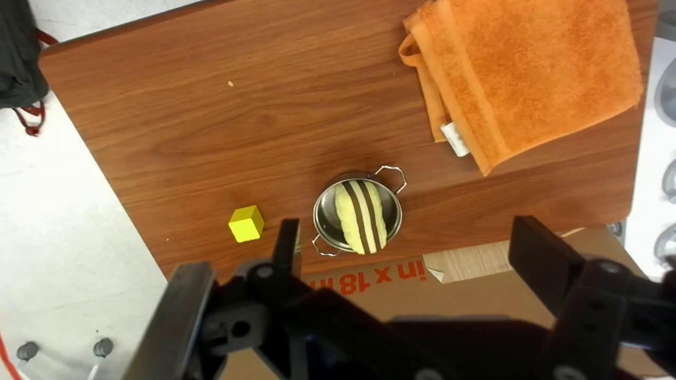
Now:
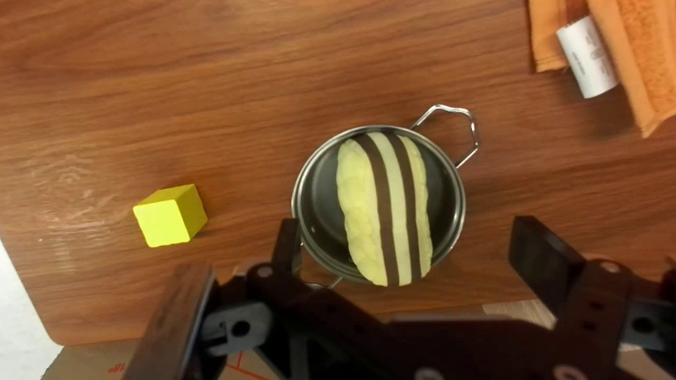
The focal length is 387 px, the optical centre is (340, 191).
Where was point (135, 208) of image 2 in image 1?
[229, 223]
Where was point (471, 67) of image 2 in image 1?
[401, 139]
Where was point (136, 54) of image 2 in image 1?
[221, 143]
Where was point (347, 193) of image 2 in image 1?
[341, 213]
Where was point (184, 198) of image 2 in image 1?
[254, 215]
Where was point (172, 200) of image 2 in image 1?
[249, 218]
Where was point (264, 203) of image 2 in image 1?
[295, 212]
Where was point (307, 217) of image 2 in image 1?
[320, 220]
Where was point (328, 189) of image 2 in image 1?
[330, 204]
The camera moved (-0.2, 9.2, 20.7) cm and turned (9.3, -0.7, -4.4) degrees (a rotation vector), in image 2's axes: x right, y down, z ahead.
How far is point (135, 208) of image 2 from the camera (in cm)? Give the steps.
Same point in image 1: (229, 223)
Lens distortion: small
Corrected for the turn = (229, 223) rotated by (-9.3, 0.7, 4.4) degrees = (227, 279)
Shift in x = 227 − 135 = 92 px
Pixels from centre = 227 − 340 = -113 px
Depth = (focal length × move right − pixels from centre × move ahead) ÷ shift = (387 × (-0.2) − (-113) × 20.7) ÷ 92 = (-77.4 − (-2339.1)) ÷ 92 = 2261.7 ÷ 92 = 24.6 cm
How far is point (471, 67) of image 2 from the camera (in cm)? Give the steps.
Same point in image 1: (401, 139)
Lens distortion: small
Corrected for the turn = (401, 139) rotated by (-9.3, 0.7, 4.4) degrees = (407, 207)
Shift in y = 207 − 67 = 140 px
Pixels from centre = 207 − 191 = 16 px
Depth = (focal length × move down − pixels from centre × move ahead) ÷ shift = (387 × 9.2 − 16 × 20.7) ÷ 140 = (3560.4 − 331.2) ÷ 140 = 3229.2 ÷ 140 = 23.1 cm
